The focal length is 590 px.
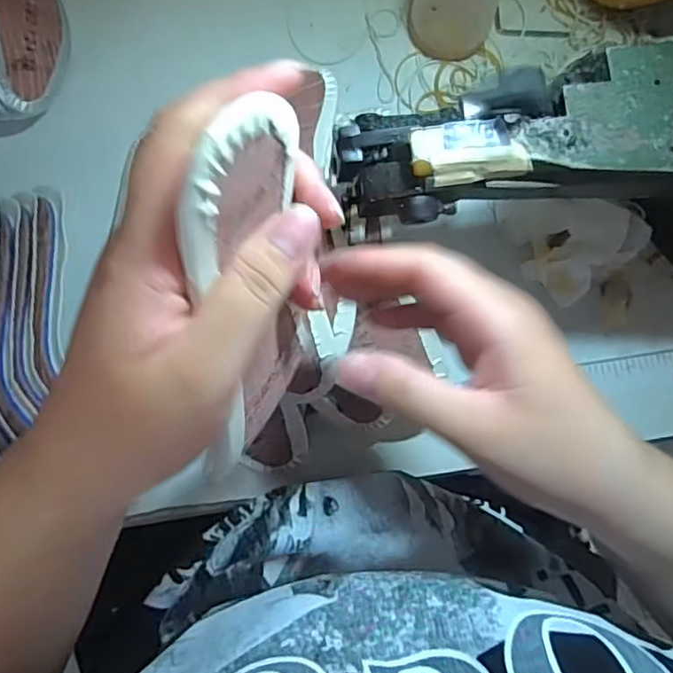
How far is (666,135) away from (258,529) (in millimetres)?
324

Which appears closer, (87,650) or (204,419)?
(204,419)

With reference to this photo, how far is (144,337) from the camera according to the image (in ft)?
0.558

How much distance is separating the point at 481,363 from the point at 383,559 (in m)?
0.166

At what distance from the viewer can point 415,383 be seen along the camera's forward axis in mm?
240

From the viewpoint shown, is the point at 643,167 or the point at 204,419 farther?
the point at 643,167

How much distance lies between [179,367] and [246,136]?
69mm

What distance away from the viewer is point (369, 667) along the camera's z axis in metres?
0.254

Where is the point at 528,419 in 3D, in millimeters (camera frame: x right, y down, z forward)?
(72, 29, 229)

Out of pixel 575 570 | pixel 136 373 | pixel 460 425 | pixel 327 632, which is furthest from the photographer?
pixel 575 570

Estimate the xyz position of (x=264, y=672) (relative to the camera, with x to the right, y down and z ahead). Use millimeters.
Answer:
(-27, 122, 243)

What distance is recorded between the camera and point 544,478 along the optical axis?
23.1 centimetres

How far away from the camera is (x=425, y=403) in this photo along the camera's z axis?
23.9 centimetres

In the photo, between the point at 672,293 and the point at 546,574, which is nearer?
the point at 546,574

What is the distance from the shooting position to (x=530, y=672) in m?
0.238

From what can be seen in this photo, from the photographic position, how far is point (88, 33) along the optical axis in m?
0.436

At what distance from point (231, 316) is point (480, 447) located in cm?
11.4

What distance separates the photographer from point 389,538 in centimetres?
36.7

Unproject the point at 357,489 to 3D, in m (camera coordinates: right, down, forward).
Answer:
(0.014, 0.093, 0.398)

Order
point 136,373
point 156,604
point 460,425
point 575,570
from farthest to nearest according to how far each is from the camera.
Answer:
point 156,604 > point 575,570 > point 460,425 > point 136,373

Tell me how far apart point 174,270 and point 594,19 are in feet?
1.484

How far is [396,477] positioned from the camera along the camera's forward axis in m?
0.397

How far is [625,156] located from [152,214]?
0.230 m
